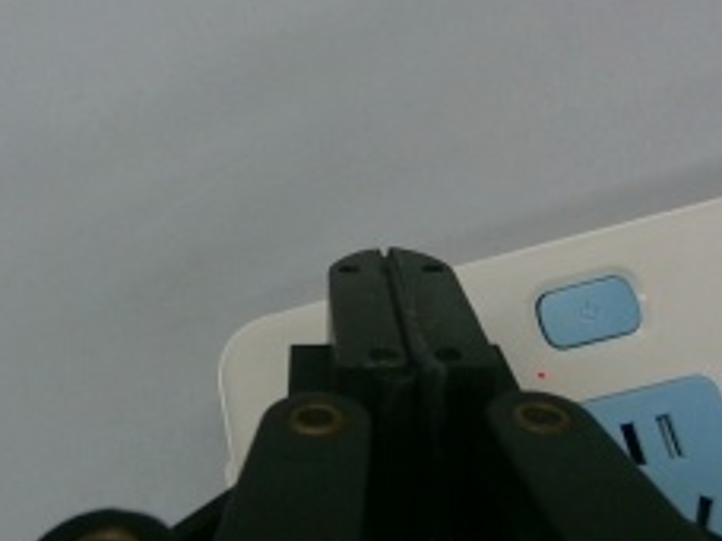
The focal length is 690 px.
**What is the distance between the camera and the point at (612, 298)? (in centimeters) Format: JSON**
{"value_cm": 13.3}

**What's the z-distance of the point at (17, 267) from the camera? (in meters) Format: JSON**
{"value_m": 0.190}

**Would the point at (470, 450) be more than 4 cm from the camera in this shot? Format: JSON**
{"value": true}

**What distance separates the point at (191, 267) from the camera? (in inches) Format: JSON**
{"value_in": 7.1}

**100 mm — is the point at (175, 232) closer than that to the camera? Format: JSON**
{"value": false}

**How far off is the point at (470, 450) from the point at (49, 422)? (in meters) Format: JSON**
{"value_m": 0.136}

